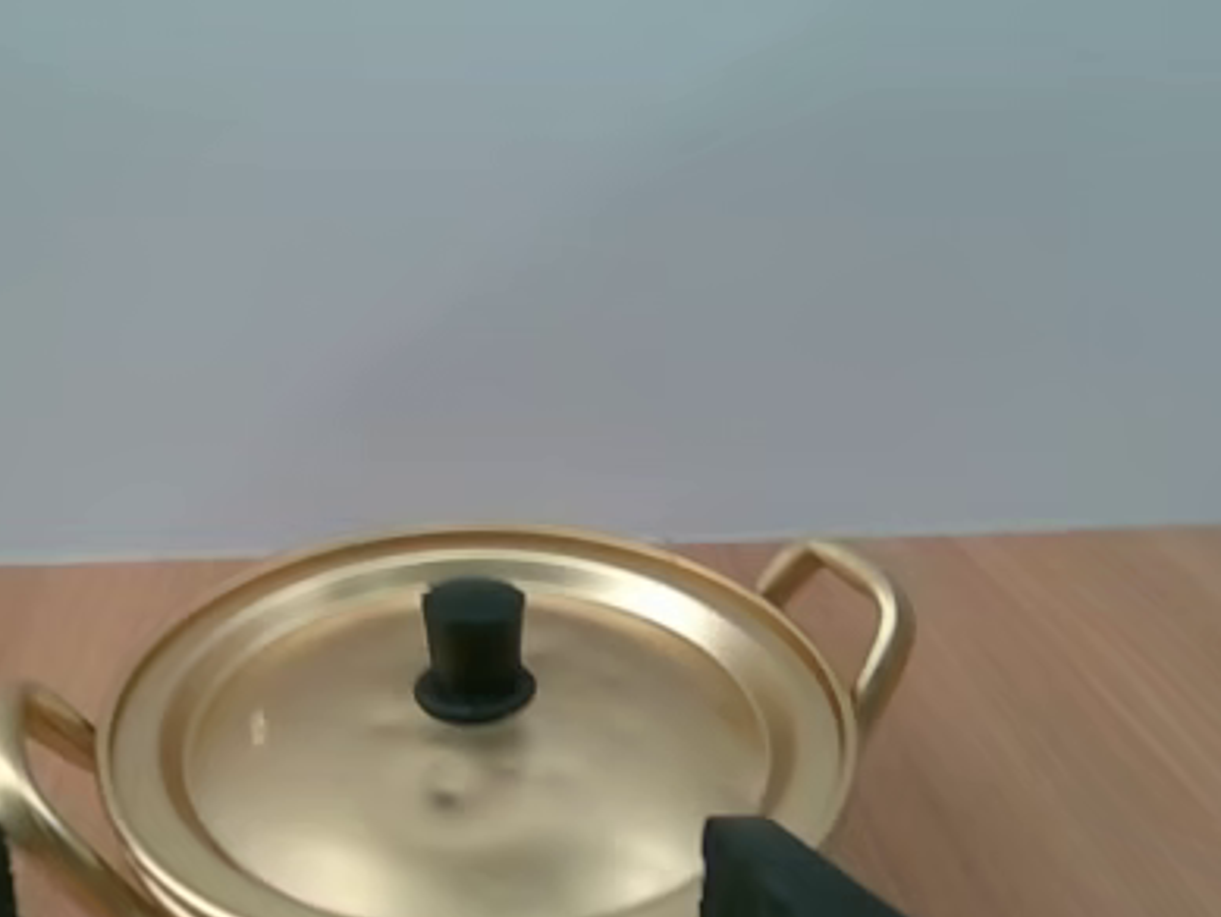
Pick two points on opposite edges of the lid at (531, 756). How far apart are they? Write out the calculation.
Actual span ≈ 15.9 cm
Opposite edges: (108, 756), (849, 756)
Apparent span = 849 - 108 = 741 px
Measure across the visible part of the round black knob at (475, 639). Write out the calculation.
Actual span ≈ 3.1 cm
Opposite edges: (475, 579), (475, 720)
Apparent span = 720 - 579 = 141 px
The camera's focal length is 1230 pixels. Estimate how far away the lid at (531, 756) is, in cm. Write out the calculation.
Depth = focal length × actual span / apparent span = 1230 × 15.9 / 741 = 26.4 cm
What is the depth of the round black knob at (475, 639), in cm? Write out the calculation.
Depth = focal length × actual span / apparent span = 1230 × 3.1 / 141 = 27.0 cm
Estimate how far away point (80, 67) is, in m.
0.41
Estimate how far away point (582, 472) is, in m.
0.49
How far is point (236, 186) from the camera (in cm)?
43.1
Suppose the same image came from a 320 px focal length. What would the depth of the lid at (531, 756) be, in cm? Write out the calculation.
Depth = focal length × actual span / apparent span = 320 × 15.9 / 741 = 6.9 cm
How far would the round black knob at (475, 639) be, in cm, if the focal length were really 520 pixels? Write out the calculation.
Depth = focal length × actual span / apparent span = 520 × 3.1 / 141 = 11.4 cm
